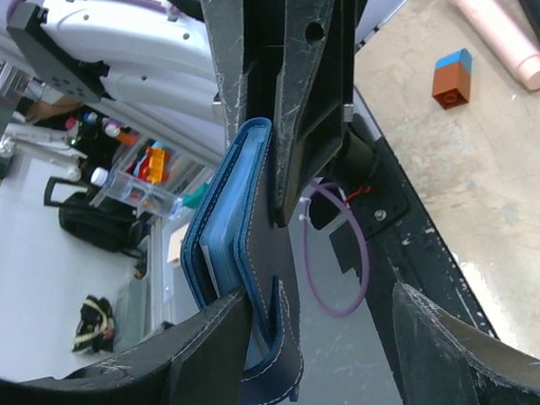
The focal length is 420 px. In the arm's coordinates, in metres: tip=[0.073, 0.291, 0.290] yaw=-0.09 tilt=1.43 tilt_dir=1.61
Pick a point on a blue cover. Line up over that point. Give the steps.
Blue cover: at (233, 249)
Spot straight below the gripper: (318, 292)
Error right in the picture ≈ 0.002 m
Error up in the picture ≈ 0.002 m
Picture right, in the arm's axes = (cos(yaw), sin(yaw)) = (cos(-0.09), sin(-0.09)) = (0.996, -0.090)
Picture up, in the arm's axes = (-sin(yaw), cos(yaw)) = (0.090, 0.996)
Move = error right × picture right + error up × picture up = 0.002 × (0.996, -0.090) + 0.002 × (0.090, 0.996) = (0.002, 0.002) m
Goal = tip + move = (0.073, 0.291) + (0.002, 0.002) = (0.075, 0.293) m
Distance to move = √(0.002² + 0.002²) = 0.003 m
Lined up to begin with (within 0.02 m)? 0.003 < 0.02, so yes
